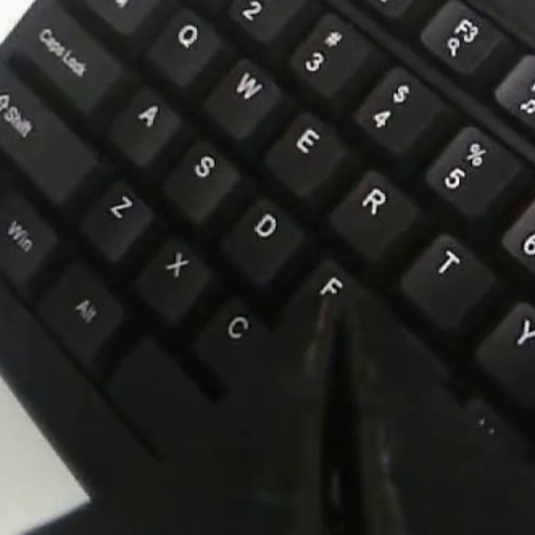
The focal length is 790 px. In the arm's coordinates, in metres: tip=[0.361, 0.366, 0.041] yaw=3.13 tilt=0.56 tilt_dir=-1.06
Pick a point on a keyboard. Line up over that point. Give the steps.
Keyboard: at (284, 91)
Going straight down, the gripper lands at: (385, 368)
Offset right in the image: about -0.024 m
Offset up in the image: about 0.057 m
Image right, in the arm's axes = (cos(yaw), sin(yaw)) = (cos(3.13), sin(3.13)) = (-1.000, 0.012)
Image up, in the arm's axes = (-sin(yaw), cos(yaw)) = (-0.012, -1.000)
Move = offset right * image right + offset up * image up = -0.024 * (-1.000, 0.012) + 0.057 * (-0.012, -1.000) = (0.023, -0.057) m
New position = tip + move = (0.361, 0.366) + (0.023, -0.057) = (0.384, 0.309) m
Distance to move = sqrt(0.023^2 + (-0.057)^2) = 0.061 m
Lined up already (within 0.02 m)? 0.061 >= 0.02, so no
